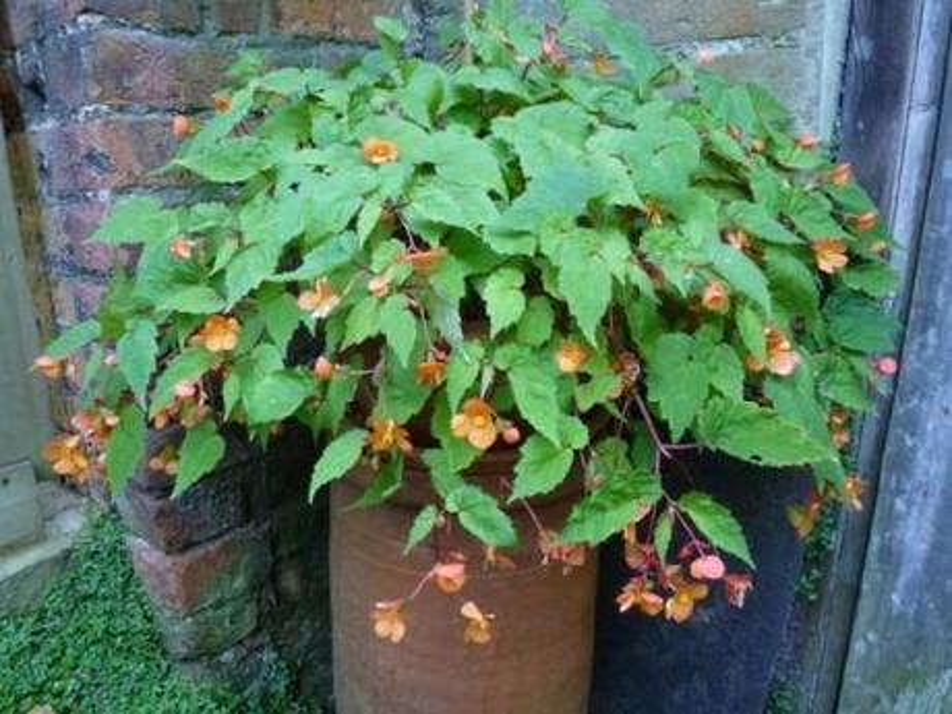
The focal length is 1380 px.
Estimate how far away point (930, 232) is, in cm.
156.0
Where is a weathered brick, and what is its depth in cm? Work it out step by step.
Pixel: (133, 69)
Edge pixels: (46, 69), (224, 69)
Apparent size = 224 - 46 = 178 px
Physical size ≈ 19.1 cm
Distance = focal length · physical size / apparent size = 1380 · 19.1 / 178 = 148.1 cm
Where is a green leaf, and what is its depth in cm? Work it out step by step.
Pixel: (758, 435)
Edge pixels: (700, 419), (830, 456)
Apparent size = √((830 - 700)² + (456 - 419)²) = 135 px
Physical size ≈ 11.9 cm
Distance = focal length · physical size / apparent size = 1380 · 11.9 / 135 = 121.6 cm
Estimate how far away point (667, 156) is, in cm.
127.8
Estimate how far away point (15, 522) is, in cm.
160.5
